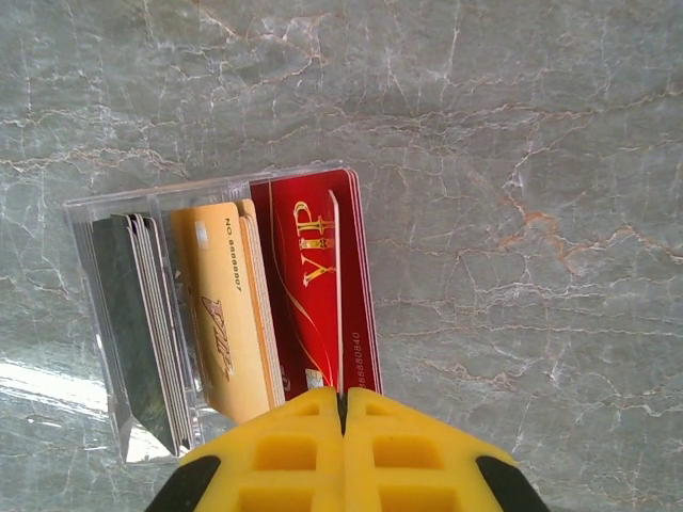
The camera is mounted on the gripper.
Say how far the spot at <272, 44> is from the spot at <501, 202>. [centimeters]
The distance is about 13 cm.
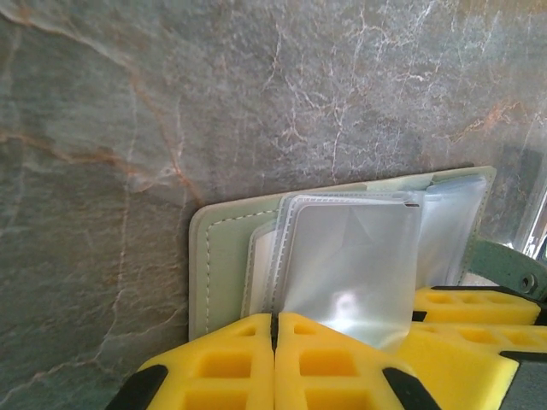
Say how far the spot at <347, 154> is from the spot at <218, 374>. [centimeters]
The distance is about 7 cm.
